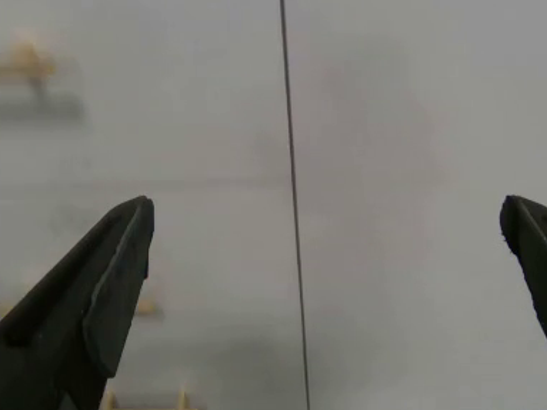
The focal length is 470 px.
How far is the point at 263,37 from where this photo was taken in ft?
0.905

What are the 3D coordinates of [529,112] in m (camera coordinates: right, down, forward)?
(0.171, -0.062, 0.306)

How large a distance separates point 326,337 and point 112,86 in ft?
1.157

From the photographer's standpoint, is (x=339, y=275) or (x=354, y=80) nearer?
(x=354, y=80)

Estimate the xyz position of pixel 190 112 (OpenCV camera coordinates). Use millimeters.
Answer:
(-55, -62, 318)

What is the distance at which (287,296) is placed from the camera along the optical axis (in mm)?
466

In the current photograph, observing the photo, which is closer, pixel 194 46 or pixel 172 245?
pixel 194 46

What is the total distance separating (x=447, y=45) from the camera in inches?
10.77

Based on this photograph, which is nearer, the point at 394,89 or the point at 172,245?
the point at 394,89

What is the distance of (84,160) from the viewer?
1.160 feet

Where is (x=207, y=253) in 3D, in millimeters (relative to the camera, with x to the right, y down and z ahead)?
(-59, 44, 425)

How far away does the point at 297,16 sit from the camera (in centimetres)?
26.5

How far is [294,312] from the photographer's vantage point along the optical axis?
1.595ft

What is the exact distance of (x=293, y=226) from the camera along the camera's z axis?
1.294 feet

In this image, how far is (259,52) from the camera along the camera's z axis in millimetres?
282

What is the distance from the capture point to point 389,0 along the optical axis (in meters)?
0.256

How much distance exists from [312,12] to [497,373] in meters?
0.531

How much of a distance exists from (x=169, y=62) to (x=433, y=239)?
258mm

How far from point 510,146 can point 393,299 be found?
0.658ft

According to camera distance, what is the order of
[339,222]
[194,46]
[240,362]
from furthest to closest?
[240,362] → [339,222] → [194,46]

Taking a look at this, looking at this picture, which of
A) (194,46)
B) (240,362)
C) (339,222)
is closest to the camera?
(194,46)

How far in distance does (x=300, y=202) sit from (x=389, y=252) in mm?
101

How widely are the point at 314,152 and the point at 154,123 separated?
113mm
